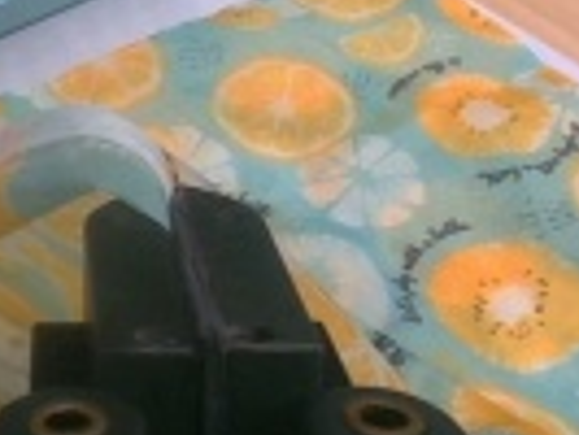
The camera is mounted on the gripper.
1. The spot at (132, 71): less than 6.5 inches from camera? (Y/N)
N
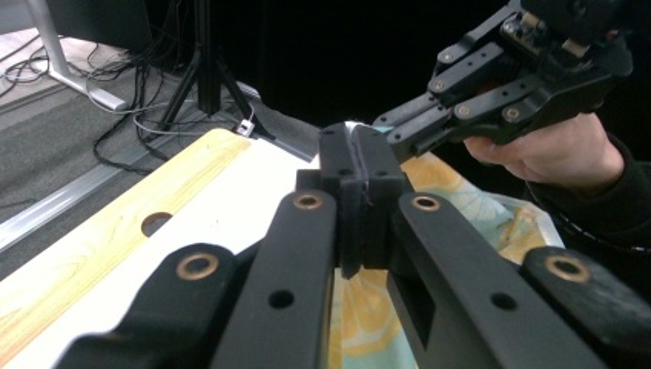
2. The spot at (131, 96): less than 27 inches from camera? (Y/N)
N
